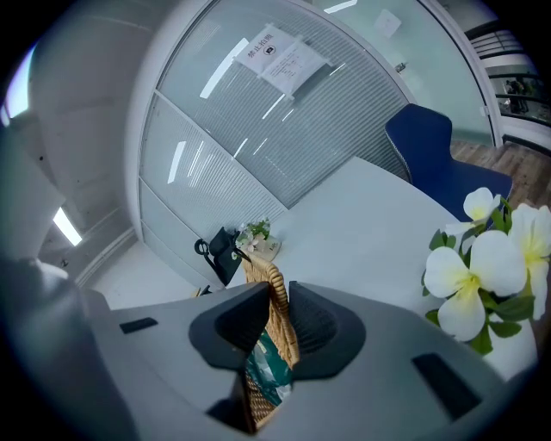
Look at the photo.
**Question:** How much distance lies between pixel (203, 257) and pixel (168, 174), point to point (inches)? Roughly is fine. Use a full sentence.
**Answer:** Pixel (203, 257) and pixel (168, 174) are 47 in apart.

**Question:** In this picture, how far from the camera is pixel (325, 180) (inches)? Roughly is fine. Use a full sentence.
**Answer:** Pixel (325, 180) is at a depth of 31 in.

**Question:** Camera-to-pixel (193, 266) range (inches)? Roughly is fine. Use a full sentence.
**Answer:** Pixel (193, 266) is at a depth of 77 in.

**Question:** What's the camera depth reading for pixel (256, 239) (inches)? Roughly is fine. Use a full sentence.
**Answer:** The camera sees pixel (256, 239) at a depth of 20 in.

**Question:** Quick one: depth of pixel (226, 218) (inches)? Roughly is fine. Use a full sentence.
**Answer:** Judging by eye, pixel (226, 218) is 45 in from the camera.

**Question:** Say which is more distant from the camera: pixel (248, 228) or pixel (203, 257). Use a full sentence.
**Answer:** Depth comparison of pixel (248, 228) and pixel (203, 257): the farther is pixel (203, 257).

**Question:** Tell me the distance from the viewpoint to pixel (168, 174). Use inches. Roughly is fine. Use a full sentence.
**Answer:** From where the picture was taken, pixel (168, 174) is about 41 in away.

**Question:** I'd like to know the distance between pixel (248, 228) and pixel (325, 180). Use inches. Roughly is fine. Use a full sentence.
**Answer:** Pixel (248, 228) and pixel (325, 180) sit about 22 in from each other.

